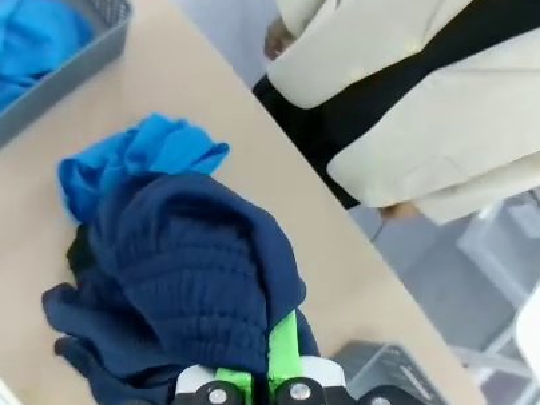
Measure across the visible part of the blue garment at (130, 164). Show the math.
Actual size ≈ 22.0 cm
Endpoints: (61, 192), (208, 133)
Size in the image = √((208 − 61)² + (192 − 133)²) = 158 px
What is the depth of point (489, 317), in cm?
198.7
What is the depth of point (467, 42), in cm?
51.2
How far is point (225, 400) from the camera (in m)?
0.108
